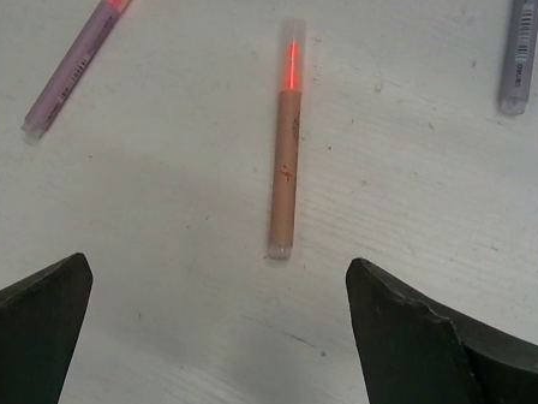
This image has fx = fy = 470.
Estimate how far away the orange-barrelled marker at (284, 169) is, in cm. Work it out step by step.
Real size ≈ 12.3 cm
Edges: (279, 259), (295, 19)
Size in pixels = sqrt((295 - 279)^2 + (259 - 19)^2) = 241 px
Depth = focal length * real size / size in pixels = 470 * 12.3 / 241 = 24.0 cm
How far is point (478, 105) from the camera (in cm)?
22.6
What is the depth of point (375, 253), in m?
0.223
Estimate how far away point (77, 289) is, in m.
0.141
